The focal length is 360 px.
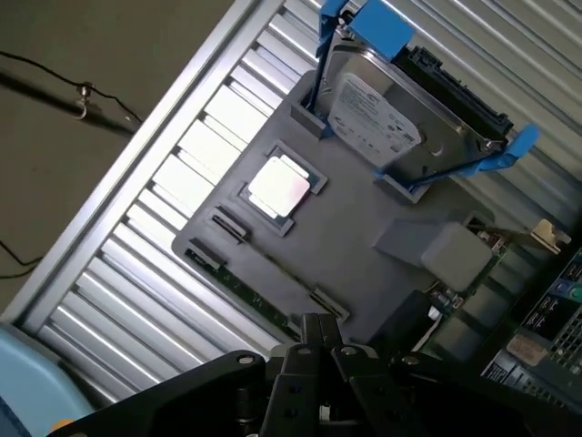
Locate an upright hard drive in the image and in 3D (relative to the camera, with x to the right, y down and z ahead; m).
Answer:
(400, 109), at (0.060, -0.061, 0.194)

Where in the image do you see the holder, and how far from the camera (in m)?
[364,228], 0.320 m

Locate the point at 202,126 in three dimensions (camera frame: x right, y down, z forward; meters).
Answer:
(-0.081, -0.088, 0.328)

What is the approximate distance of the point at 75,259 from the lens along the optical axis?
13.08 inches

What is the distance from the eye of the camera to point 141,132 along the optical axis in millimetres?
326

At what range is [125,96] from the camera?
1210mm

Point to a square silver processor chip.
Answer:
[278,187]

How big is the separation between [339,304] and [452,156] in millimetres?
172

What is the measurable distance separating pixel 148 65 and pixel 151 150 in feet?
3.450

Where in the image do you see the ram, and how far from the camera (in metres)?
[258, 296], 0.319 metres

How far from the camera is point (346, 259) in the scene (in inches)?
12.64

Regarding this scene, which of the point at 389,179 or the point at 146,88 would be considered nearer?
the point at 389,179

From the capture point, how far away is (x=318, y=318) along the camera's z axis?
0.147 m

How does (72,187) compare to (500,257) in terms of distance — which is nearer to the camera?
(500,257)

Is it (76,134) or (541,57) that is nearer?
(541,57)

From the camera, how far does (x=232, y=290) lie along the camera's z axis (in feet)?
0.976

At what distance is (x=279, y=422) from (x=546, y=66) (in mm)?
391

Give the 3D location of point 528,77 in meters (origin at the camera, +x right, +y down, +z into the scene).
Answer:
(0.219, -0.133, 0.324)

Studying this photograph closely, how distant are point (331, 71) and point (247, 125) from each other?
0.432 ft

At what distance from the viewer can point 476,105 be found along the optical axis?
17.0 cm

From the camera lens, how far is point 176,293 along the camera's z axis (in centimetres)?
33.3
